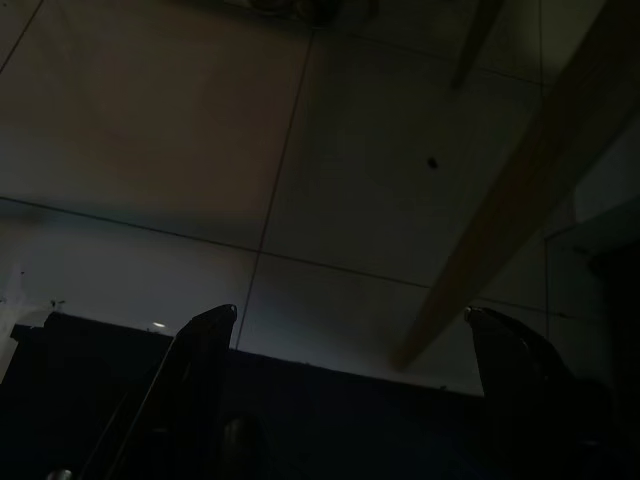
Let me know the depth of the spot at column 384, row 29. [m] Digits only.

0.788

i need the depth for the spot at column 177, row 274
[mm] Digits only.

549

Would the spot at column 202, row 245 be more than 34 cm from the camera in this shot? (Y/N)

Y.

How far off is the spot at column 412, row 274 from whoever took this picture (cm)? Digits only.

59.4

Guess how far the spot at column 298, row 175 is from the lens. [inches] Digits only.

24.6

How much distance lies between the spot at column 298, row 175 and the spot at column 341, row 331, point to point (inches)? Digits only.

9.6

